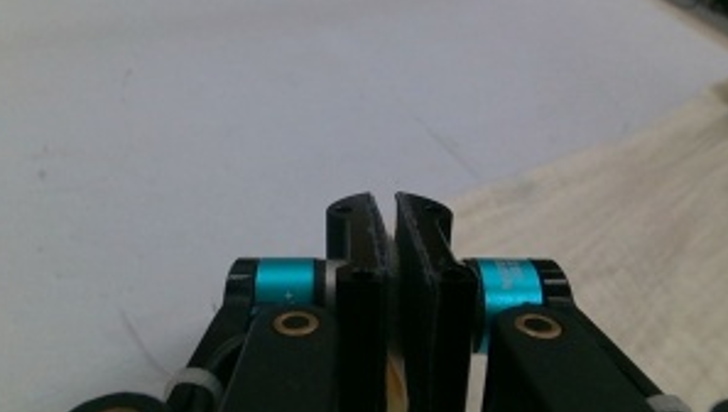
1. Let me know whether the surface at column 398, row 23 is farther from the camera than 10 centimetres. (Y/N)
Y
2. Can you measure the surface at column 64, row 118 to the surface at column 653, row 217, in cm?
around 24.2 centimetres
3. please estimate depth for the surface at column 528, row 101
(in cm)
around 28.2 centimetres
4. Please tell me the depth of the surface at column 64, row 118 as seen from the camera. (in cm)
around 18.1 centimetres
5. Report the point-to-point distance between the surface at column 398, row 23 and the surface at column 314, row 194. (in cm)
around 15.4 centimetres
